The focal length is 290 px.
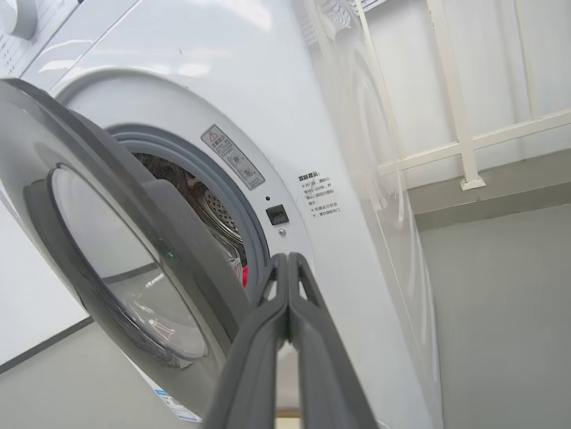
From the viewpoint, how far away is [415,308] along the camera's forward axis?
38.9 centimetres

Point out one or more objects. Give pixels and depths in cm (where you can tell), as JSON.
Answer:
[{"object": "door", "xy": [94, 196]}, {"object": "washing machine", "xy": [254, 84], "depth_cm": 25.0}]

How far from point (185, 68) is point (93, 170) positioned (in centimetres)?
14.6

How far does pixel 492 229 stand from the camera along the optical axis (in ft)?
2.667

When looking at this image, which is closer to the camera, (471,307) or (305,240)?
(305,240)

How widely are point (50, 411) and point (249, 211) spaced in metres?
1.205

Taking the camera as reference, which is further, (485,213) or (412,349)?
(485,213)

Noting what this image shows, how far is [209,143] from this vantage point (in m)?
0.315

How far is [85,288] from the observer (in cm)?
47.3

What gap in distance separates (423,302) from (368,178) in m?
0.290

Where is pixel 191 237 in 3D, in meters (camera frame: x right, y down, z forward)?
(-0.063, 0.015, 0.194)

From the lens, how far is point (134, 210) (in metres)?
0.178

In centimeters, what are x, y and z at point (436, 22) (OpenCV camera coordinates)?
(41.2, -52.3, 77.9)

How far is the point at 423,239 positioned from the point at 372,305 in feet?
2.236

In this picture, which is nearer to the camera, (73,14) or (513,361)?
(73,14)

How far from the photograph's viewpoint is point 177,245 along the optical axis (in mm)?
186

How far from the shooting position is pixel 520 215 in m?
0.814

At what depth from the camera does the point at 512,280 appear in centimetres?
64.8
